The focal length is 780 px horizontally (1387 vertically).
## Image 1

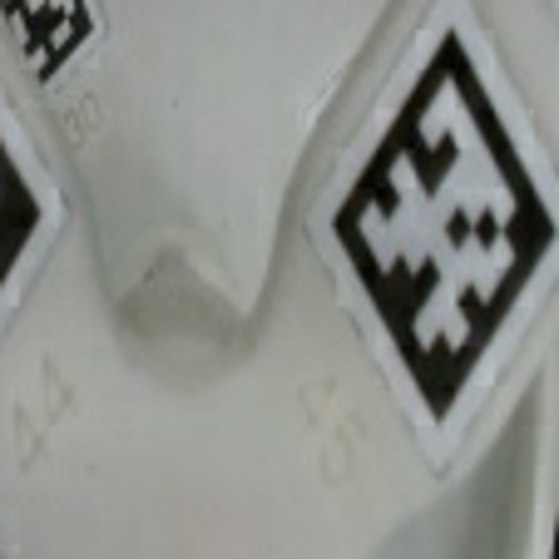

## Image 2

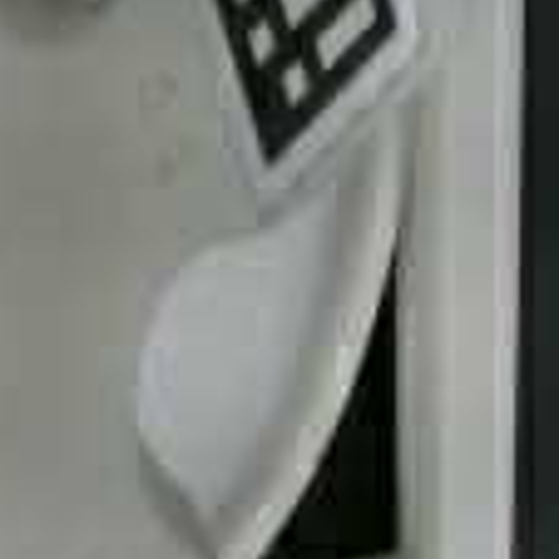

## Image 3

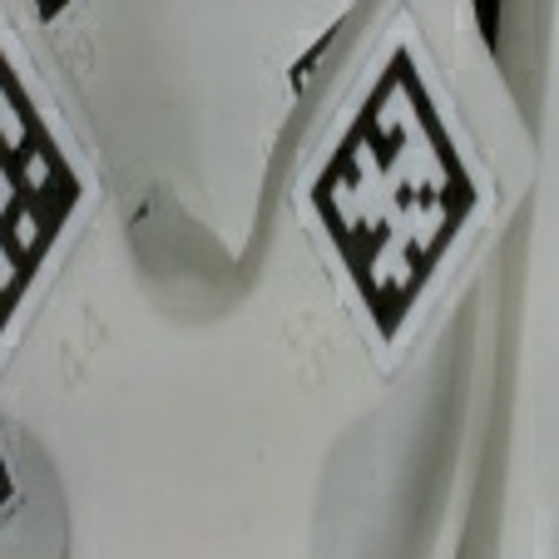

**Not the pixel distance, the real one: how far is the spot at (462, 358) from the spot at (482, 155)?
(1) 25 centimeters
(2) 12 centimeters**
(2) 12 centimeters

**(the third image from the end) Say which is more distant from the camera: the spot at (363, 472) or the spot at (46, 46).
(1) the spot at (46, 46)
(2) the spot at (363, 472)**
(1) the spot at (46, 46)

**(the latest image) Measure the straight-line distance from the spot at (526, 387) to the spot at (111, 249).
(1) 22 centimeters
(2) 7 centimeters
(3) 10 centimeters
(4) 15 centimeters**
(4) 15 centimeters

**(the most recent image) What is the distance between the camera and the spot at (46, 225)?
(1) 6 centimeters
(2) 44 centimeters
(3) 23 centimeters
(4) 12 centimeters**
(4) 12 centimeters

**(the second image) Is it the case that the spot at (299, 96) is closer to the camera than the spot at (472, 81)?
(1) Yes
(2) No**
(1) Yes

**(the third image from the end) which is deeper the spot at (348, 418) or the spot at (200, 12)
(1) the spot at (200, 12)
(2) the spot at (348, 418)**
(1) the spot at (200, 12)

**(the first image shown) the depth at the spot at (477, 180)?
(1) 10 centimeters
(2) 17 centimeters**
(1) 10 centimeters

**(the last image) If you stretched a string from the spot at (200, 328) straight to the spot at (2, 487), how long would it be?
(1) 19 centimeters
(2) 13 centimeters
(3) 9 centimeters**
(2) 13 centimeters

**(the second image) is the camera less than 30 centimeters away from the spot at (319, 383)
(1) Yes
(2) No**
(1) Yes

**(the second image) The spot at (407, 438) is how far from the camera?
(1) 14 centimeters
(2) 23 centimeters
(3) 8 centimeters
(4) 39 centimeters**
(2) 23 centimeters

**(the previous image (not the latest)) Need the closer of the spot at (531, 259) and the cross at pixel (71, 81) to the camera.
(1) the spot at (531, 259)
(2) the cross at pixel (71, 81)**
(2) the cross at pixel (71, 81)

